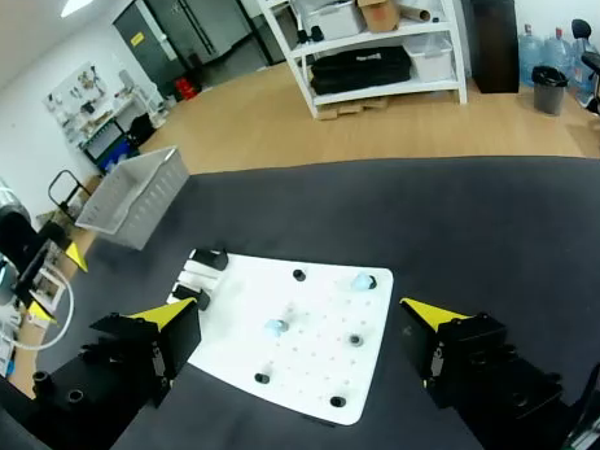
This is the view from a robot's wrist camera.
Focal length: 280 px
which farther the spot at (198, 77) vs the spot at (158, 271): the spot at (198, 77)
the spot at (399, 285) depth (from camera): 0.26 m
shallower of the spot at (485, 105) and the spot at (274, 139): the spot at (485, 105)
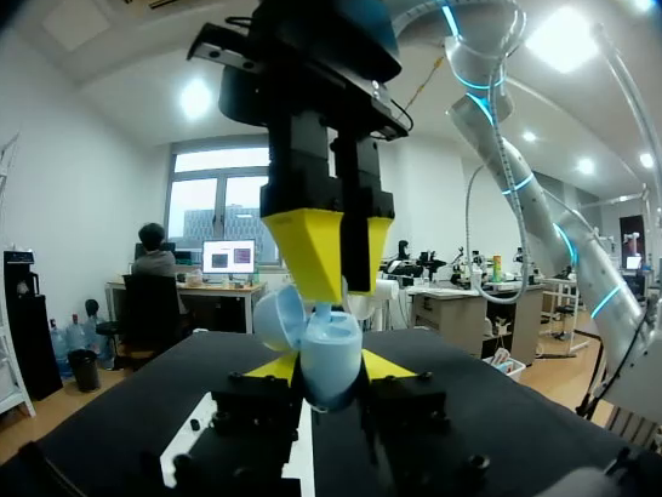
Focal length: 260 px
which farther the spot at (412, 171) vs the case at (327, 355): the spot at (412, 171)
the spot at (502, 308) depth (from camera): 1.54 m
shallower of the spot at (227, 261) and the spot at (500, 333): the spot at (500, 333)
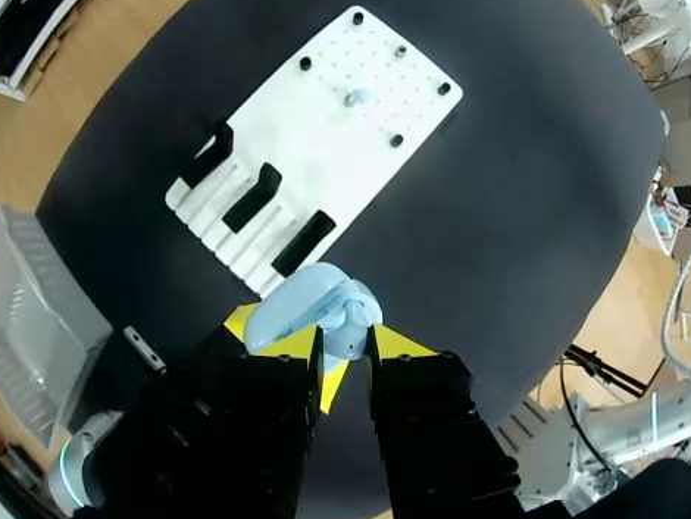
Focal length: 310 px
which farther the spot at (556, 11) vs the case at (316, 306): the spot at (556, 11)
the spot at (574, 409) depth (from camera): 0.40 m
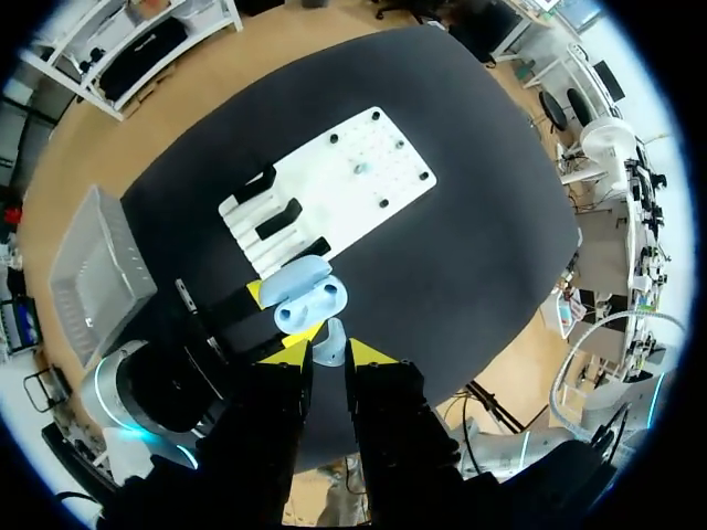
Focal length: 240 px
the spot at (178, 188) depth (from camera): 0.31 m
